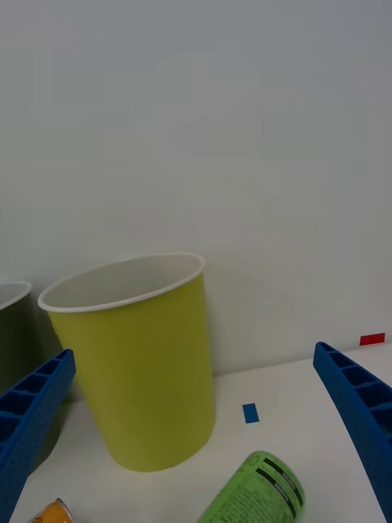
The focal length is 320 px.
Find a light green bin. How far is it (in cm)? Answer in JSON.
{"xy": [143, 359], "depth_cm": 33.8}
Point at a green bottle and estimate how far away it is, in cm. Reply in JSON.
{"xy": [257, 490], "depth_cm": 27.4}
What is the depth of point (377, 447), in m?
0.090
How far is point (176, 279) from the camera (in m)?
0.477
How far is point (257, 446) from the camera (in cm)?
39.6
